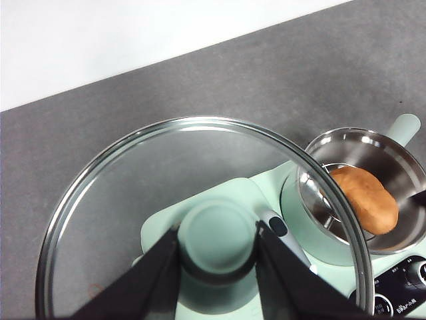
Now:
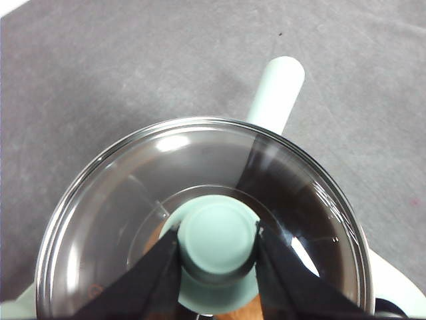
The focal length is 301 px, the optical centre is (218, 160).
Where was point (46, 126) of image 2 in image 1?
[246, 108]
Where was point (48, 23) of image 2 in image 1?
[257, 50]
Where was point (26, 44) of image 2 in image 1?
[242, 58]
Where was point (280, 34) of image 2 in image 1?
[400, 102]
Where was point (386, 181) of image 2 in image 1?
out of view
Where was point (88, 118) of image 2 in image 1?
[270, 112]
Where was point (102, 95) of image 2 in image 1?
[280, 102]
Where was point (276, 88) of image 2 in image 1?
[404, 128]
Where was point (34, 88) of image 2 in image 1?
[243, 85]
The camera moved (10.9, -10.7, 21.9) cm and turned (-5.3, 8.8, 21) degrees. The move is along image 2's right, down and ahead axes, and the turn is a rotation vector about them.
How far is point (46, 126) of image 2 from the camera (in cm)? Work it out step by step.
Match in image 1: (246, 108)
Lens distortion: small
With the camera's turn undone = (246, 108) rotated by (5.3, -8.8, -21) degrees = (175, 81)
Shift in x = 175 - 46 = 129 px
Pixels from centre = 175 - 218 = -43 px
Depth = (focal length · move right - pixels from centre · move ahead) / shift = (301 · 10.9 - (-43) · 21.9) / 129 = (3280.9 - (-941.7)) / 129 = 4222.6 / 129 = 32.7 cm
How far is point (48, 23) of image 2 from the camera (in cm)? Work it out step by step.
Match in image 1: (257, 50)
Lens distortion: small
With the camera's turn undone = (257, 50) rotated by (5.3, -8.8, -21) degrees = (163, 19)
Shift in x = 163 - 48 = 115 px
Pixels from centre = 163 - 218 = -55 px
Depth = (focal length · move right - pixels from centre · move ahead) / shift = (301 · 10.9 - (-55) · 21.9) / 115 = (3280.9 - (-1204.5)) / 115 = 4485.4 / 115 = 39.0 cm
